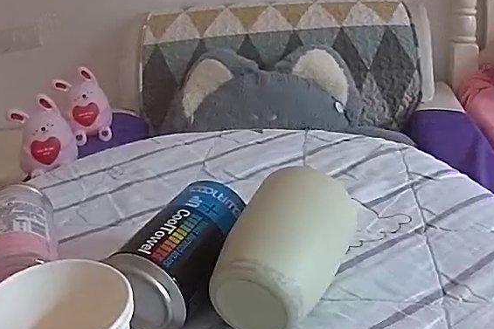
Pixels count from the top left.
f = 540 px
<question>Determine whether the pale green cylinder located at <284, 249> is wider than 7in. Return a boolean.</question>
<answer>False</answer>
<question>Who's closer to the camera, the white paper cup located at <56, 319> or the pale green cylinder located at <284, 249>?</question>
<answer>The white paper cup</answer>
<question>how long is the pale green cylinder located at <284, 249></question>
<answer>About 12.1cm</answer>
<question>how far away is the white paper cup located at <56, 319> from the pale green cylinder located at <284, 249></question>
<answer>About 13.9cm</answer>
